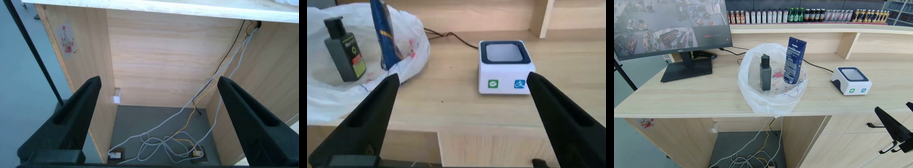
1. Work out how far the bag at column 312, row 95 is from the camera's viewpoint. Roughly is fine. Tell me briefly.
Maybe 0.30 m.
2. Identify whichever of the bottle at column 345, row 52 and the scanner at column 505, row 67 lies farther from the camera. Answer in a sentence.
The bottle lies farther out.
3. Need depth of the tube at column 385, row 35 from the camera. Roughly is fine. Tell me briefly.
0.31 m.
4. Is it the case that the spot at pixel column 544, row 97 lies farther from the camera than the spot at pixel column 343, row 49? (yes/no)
no
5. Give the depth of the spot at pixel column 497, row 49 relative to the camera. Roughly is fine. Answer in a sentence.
Its depth is about 0.35 m.
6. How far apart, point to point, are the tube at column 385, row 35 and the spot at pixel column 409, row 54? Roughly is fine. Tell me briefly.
Best guess: 0.16 m.
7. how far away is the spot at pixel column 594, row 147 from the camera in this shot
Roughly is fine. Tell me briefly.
Roughly 0.07 m from the viewpoint.
